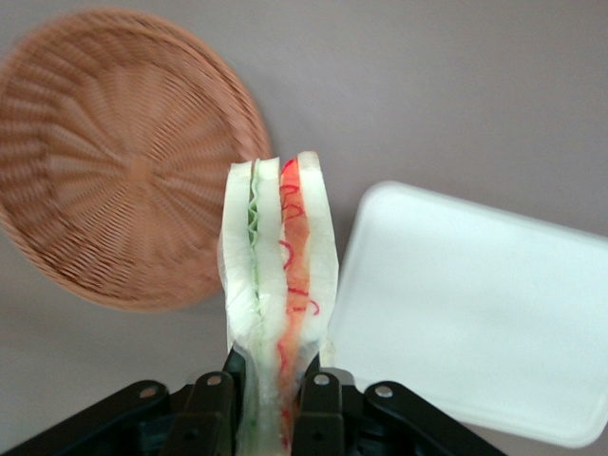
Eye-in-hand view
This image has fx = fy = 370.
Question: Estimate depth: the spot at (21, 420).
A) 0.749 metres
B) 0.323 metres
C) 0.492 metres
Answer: C

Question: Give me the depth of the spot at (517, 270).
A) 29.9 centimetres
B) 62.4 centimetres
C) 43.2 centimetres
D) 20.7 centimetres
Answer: C

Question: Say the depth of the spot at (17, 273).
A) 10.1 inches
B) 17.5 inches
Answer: B

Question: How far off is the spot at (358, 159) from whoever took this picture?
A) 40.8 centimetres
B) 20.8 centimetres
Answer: A

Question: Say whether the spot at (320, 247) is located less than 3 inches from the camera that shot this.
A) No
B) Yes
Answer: A

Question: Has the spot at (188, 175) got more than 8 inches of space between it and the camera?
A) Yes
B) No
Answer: A

